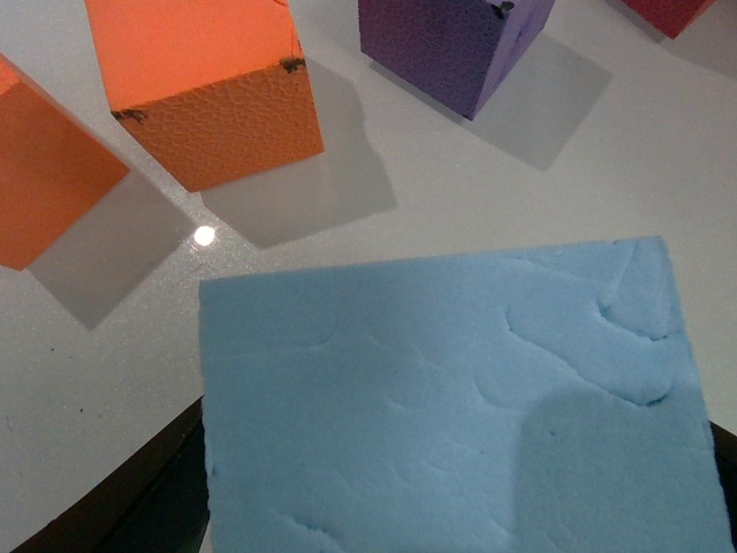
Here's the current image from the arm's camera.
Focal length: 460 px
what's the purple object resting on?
it's resting on a pale, shiny surface.
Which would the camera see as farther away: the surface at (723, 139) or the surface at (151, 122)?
the surface at (723, 139)
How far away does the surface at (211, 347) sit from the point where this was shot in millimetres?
around 67 millimetres
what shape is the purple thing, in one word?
cube
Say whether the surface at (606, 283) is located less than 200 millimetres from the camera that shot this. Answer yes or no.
yes
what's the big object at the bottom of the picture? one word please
block
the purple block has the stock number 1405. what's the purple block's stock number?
it's 1405
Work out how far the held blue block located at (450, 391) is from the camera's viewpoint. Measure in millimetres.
around 64 millimetres
